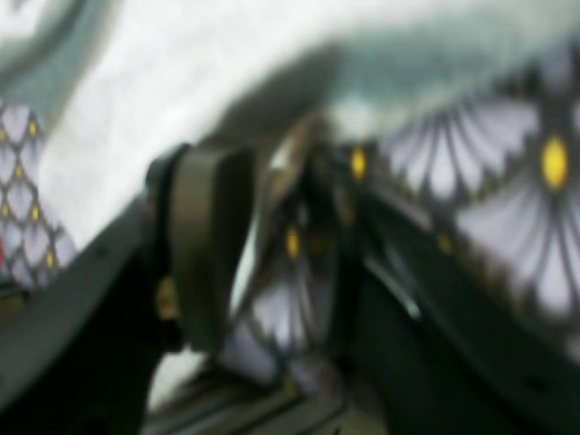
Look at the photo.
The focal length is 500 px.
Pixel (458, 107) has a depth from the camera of 107 mm.
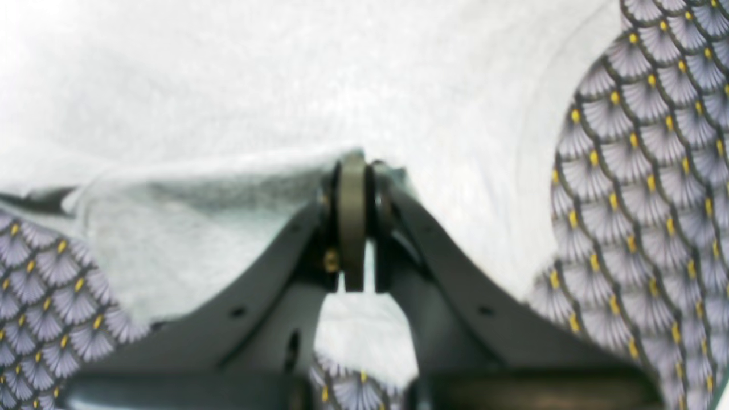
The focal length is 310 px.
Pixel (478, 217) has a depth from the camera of 190 mm.
